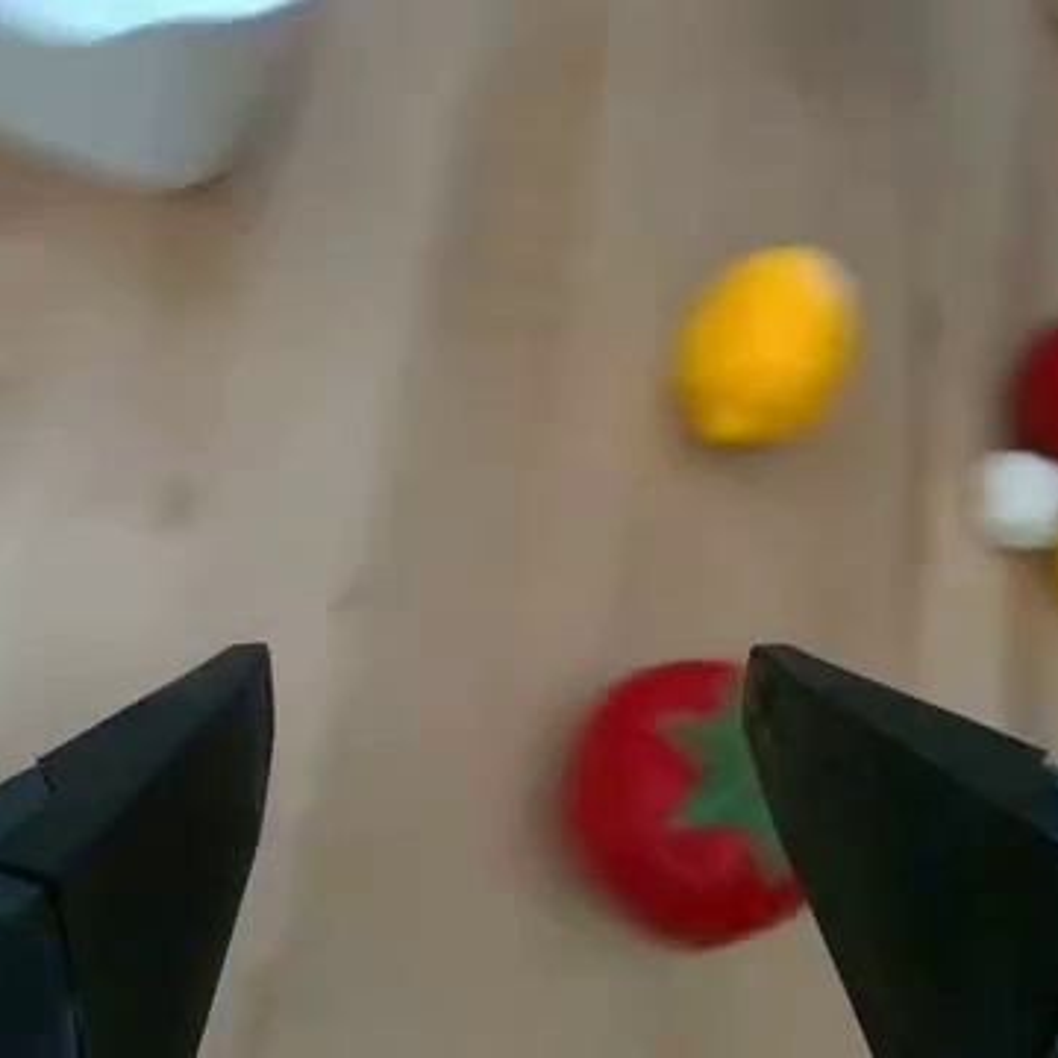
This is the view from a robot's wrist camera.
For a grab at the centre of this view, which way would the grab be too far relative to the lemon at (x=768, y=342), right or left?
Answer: Left.
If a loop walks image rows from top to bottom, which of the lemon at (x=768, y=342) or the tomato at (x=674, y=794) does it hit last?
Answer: The tomato.
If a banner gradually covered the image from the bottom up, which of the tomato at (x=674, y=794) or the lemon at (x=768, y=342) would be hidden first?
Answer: The tomato.
